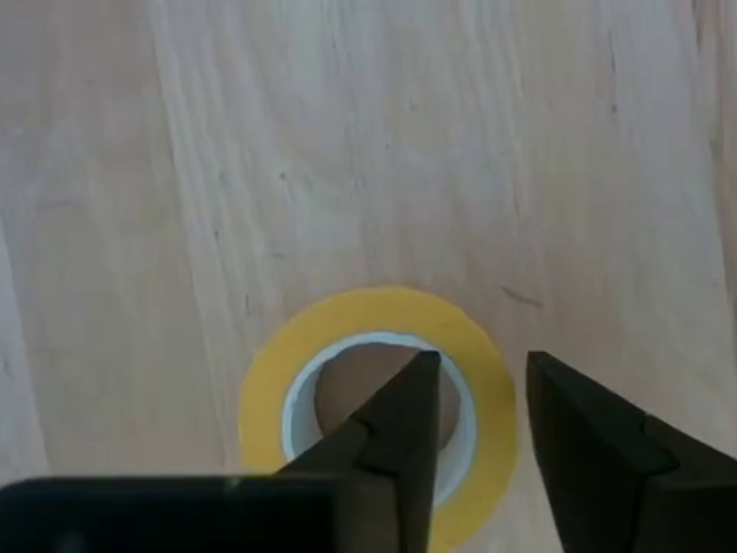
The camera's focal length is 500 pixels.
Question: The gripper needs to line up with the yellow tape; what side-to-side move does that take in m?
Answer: 0.018 left

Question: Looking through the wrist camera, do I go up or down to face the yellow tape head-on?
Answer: up

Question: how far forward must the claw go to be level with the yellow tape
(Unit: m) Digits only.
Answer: 0.005

